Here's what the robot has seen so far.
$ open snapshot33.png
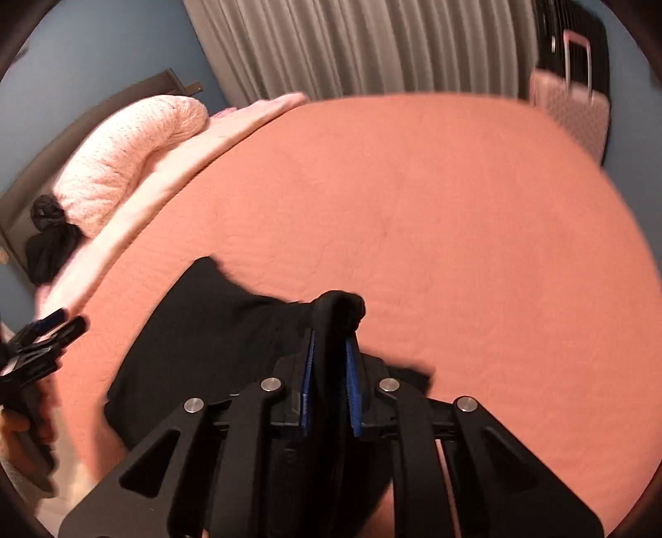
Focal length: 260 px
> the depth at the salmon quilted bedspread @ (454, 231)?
The depth is 0.291 meters.
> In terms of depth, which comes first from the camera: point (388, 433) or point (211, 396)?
Closer: point (388, 433)
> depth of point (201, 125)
It's 0.970 meters away.
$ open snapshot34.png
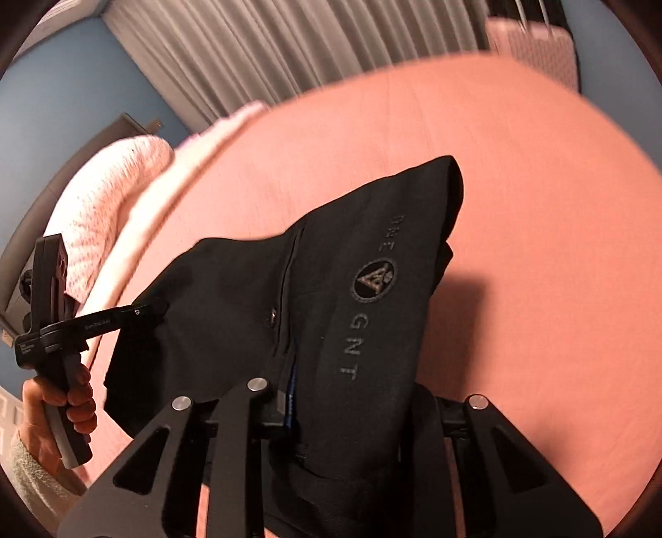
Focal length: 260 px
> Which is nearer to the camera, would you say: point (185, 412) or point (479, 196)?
Closer: point (185, 412)
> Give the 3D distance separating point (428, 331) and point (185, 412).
Looks like 0.159 meters.
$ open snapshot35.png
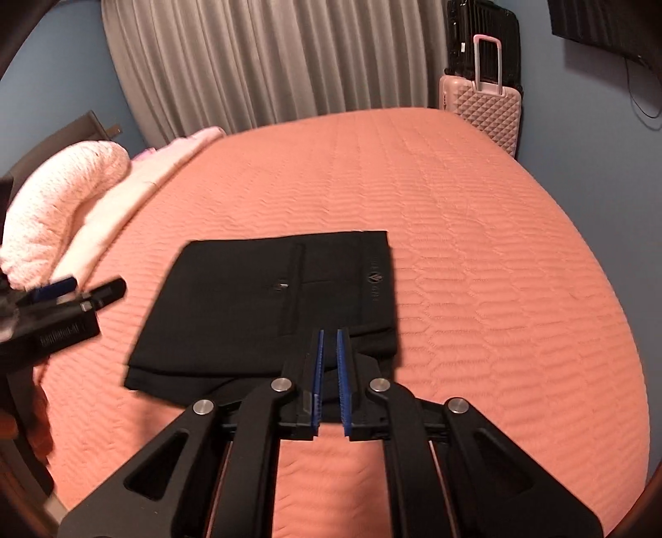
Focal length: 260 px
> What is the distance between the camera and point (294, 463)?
0.181 meters from the camera.
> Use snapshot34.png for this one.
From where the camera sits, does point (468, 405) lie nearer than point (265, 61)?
Yes
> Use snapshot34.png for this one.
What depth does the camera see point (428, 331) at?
It's about 0.170 meters away.
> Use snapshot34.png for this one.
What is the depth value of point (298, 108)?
It's roughly 0.766 meters from the lens.
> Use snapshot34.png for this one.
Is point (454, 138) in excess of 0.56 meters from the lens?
No
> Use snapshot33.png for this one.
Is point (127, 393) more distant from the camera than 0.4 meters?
No
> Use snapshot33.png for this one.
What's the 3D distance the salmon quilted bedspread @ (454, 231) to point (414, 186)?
Approximately 0.119 meters.
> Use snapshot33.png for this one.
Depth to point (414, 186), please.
Somewhere near 0.373 meters.
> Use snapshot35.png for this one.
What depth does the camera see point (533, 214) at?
Somewhere near 0.366 meters.
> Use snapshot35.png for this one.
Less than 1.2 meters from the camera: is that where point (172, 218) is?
Yes
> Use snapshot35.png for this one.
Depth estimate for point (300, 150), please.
About 0.701 meters.
